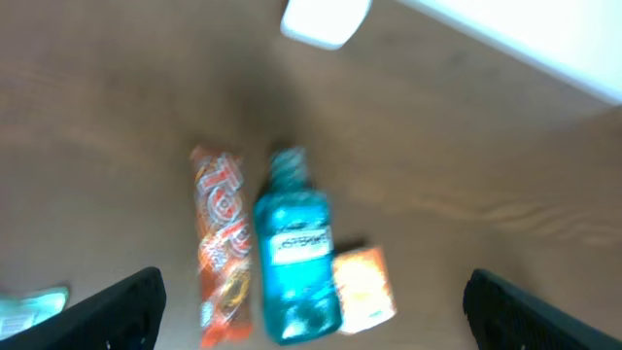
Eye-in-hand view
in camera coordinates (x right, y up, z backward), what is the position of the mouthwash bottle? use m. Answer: (-0.019, -0.033, -0.300)
